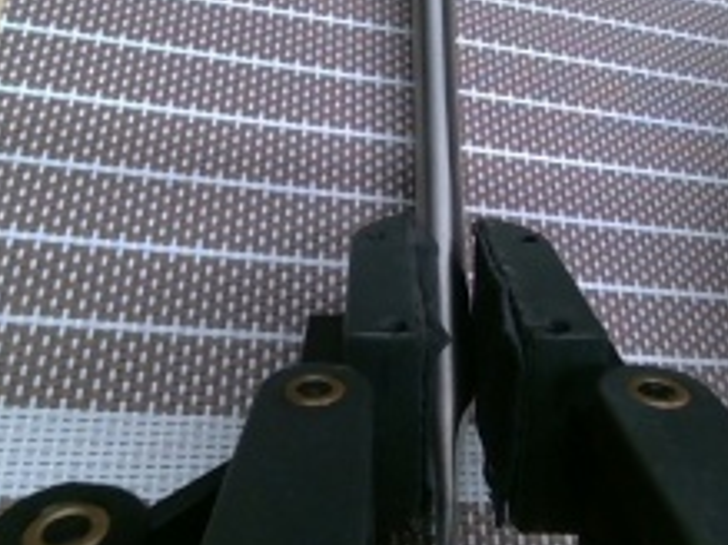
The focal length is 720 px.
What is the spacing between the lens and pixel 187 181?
114 millimetres

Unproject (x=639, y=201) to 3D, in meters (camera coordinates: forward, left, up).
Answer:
(0.133, -0.052, 0.013)

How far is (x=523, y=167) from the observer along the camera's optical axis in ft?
0.43

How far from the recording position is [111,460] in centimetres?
9.5

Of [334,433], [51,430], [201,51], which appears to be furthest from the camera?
[201,51]

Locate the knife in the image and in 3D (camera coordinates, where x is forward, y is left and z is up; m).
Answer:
(437,98), at (0.110, -0.011, 0.027)

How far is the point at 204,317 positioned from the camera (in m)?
0.10

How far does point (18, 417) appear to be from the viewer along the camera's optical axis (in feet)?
0.31

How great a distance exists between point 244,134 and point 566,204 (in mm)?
58

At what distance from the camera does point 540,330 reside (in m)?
0.07

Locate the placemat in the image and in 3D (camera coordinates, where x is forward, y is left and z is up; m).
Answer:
[181,98], at (0.119, 0.030, 0.029)

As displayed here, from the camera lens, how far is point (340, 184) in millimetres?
120

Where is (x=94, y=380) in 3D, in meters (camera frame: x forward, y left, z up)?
(0.098, 0.036, -0.014)

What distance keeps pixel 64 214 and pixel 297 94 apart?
0.143ft

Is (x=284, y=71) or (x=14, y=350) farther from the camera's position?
(x=284, y=71)

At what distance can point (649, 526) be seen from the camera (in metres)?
0.06

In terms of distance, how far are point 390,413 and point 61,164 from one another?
2.64 inches

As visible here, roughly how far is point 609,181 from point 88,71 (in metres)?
0.09

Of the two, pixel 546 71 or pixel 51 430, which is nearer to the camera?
pixel 51 430
